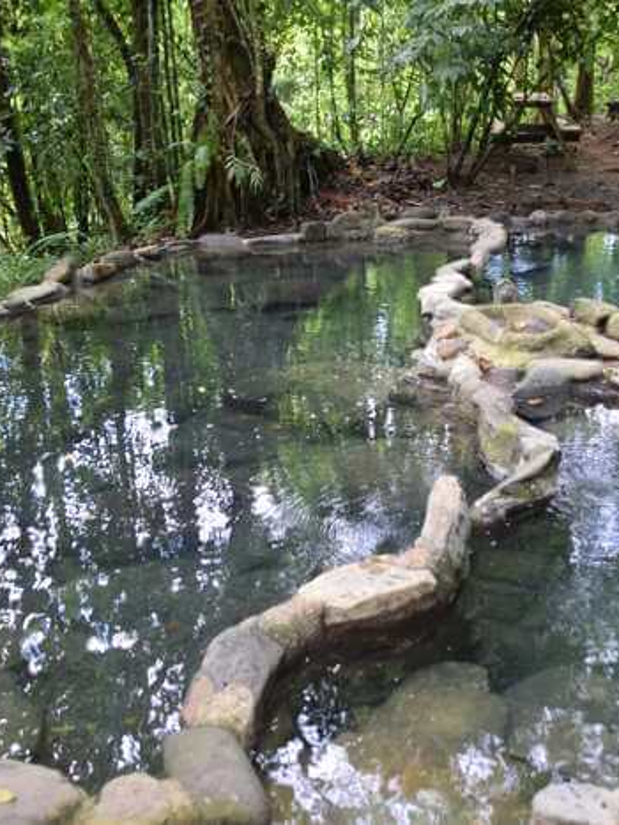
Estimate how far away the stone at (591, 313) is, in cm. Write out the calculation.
Edges: (572, 301), (611, 314)
Real size ≈ 29.3 cm
Apparent size = √((611 − 572)² + (314 − 301)²) = 41 px
Focal length ≈ 890 px
Distance from the camera = focal length × real size / apparent size = 890 × 29.3 / 41 = 636.0 cm
